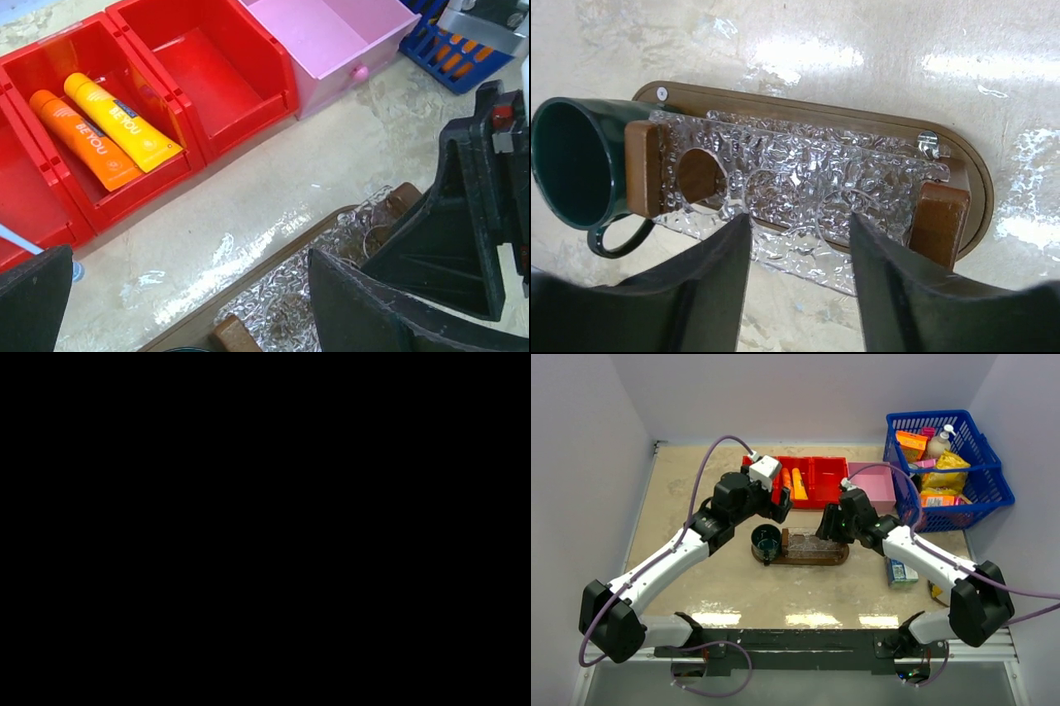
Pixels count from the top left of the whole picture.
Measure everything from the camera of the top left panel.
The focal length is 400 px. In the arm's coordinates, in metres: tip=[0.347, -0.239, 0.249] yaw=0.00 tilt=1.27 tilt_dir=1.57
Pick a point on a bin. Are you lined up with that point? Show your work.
Bin: pixel (183, 3)
Going straight down, the gripper lands at: (192, 322)
Offset right in the picture ≈ -0.015 m
Offset up in the picture ≈ 0.332 m
Picture right, in the arm's axes = (cos(yaw), sin(yaw)) = (cos(0.00), sin(0.00)) = (1.000, 0.000)
Picture up, in the arm's axes = (-sin(yaw), cos(yaw)) = (0.000, 1.000)
Move = offset right × picture right + offset up × picture up = -0.015 × (1.000, 0.000) + 0.332 × (0.000, 1.000) = (-0.015, 0.332) m
Target = tip + move = (0.347, -0.239) + (-0.015, 0.332) = (0.332, 0.093) m
Length of the move = √((-0.015)² + 0.332²) = 0.332 m
Lined up (within 0.02 m)? 0.332 ≥ 0.02, so no
